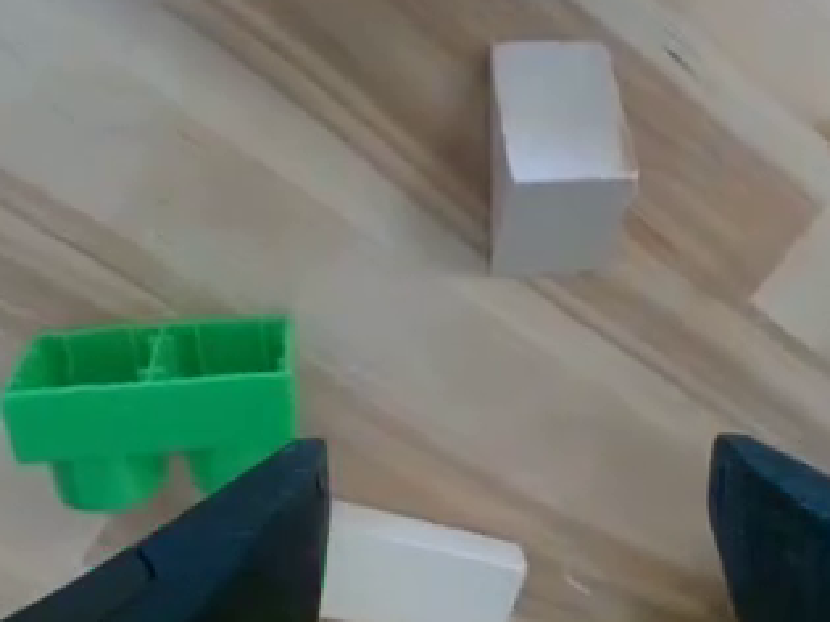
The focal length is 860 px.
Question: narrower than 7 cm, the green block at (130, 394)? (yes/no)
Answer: Yes

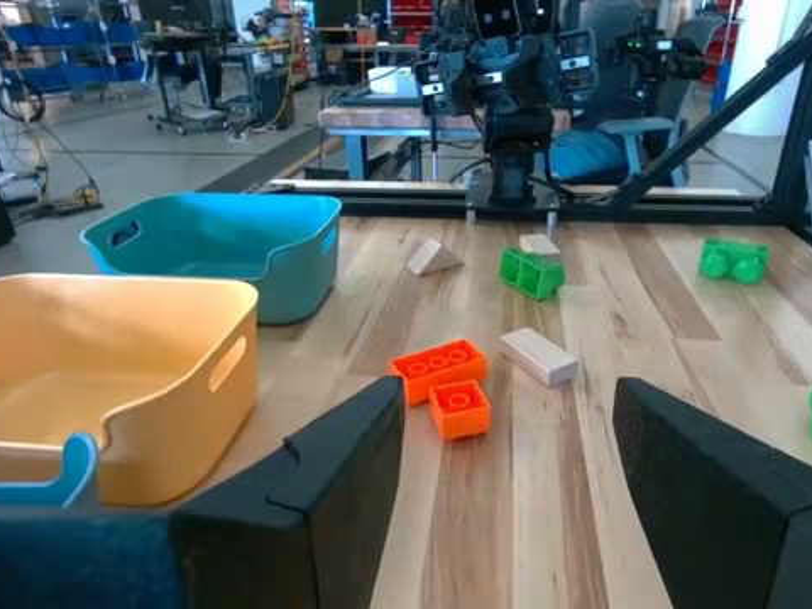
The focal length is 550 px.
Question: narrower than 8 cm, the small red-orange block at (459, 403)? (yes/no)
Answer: Yes

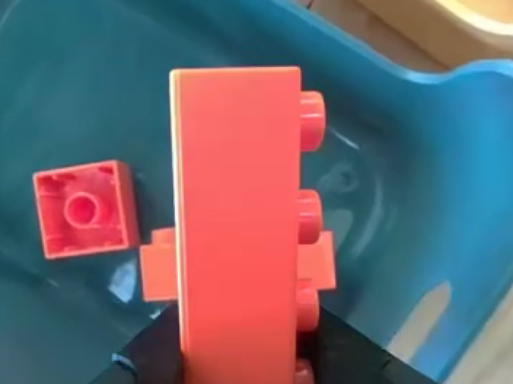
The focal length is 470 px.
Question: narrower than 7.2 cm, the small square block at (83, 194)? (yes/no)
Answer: Yes

